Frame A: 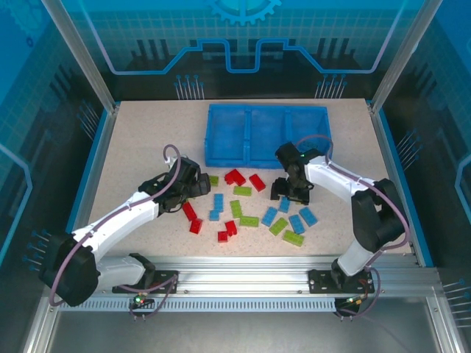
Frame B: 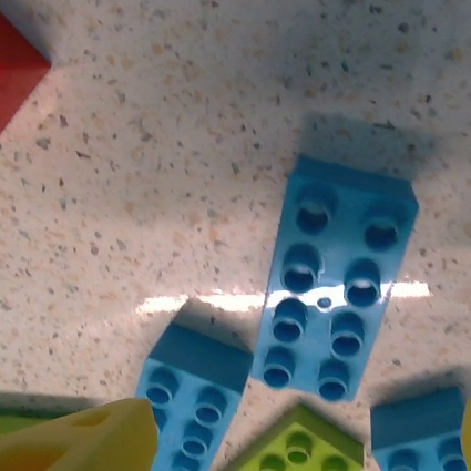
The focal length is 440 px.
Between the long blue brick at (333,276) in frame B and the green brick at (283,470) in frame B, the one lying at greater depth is the green brick.
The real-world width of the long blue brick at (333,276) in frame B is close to 0.031m.
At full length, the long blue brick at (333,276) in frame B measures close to 0.067m.
